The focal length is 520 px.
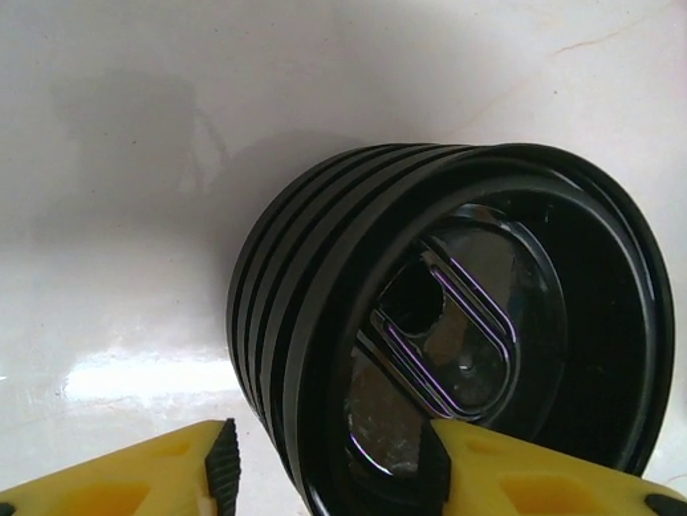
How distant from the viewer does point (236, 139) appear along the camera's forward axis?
13.7cm

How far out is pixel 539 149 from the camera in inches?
4.10

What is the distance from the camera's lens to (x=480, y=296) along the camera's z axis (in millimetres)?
121

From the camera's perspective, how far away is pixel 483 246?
4.76 inches

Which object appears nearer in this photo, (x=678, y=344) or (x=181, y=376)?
(x=181, y=376)

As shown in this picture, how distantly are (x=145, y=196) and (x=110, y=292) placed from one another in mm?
27

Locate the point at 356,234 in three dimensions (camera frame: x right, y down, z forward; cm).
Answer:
(0.2, -0.4, 9.5)

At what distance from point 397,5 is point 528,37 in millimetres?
46

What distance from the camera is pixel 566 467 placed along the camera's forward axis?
0.073 meters

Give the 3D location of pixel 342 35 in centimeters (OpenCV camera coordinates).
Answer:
(0.0, -6.1, 14.1)

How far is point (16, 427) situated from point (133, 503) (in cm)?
8.6

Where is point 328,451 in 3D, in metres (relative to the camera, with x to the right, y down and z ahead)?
(-0.003, 0.035, 0.094)

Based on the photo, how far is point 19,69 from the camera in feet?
0.378

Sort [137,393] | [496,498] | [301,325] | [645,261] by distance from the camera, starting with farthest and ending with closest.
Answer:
[137,393], [645,261], [301,325], [496,498]

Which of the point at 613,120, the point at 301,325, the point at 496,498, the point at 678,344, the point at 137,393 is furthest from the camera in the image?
the point at 678,344

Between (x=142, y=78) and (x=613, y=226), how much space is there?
11.5cm

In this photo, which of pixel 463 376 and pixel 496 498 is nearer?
pixel 496 498

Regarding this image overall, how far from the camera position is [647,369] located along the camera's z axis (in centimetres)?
12.0

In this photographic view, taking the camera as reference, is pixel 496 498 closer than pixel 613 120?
Yes

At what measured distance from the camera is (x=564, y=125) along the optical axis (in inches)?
6.91

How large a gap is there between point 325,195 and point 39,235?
72mm

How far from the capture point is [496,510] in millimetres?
62

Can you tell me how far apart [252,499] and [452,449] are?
0.110 meters
